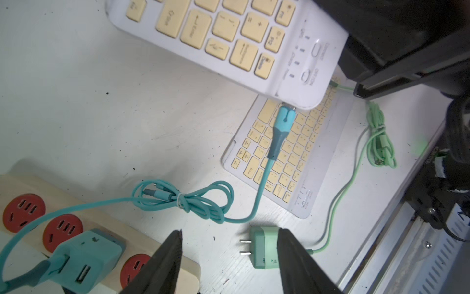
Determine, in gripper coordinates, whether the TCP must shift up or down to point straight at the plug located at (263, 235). Down.
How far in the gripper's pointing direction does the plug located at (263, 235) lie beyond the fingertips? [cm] 7.5 centimeters.
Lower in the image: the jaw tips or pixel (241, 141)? The jaw tips.
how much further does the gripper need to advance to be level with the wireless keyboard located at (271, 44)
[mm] 51 millimeters.
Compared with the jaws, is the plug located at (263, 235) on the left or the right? Right.
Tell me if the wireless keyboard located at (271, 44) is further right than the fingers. Yes.
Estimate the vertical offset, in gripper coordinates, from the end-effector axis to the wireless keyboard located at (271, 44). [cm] 9.4 centimeters up.
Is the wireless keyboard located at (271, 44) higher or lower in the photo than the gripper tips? Higher.
